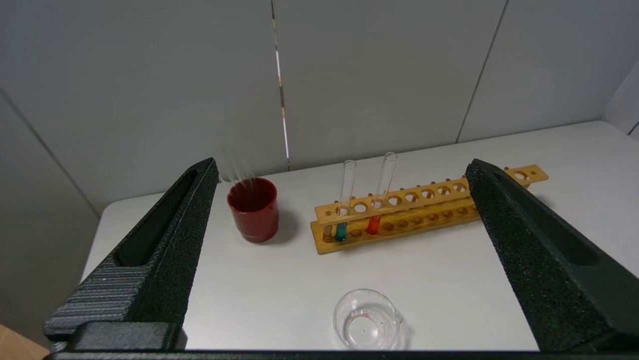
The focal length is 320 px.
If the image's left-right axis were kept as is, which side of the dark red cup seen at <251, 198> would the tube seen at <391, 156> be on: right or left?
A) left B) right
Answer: B
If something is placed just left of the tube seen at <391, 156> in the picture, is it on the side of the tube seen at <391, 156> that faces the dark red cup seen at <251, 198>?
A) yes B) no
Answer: A
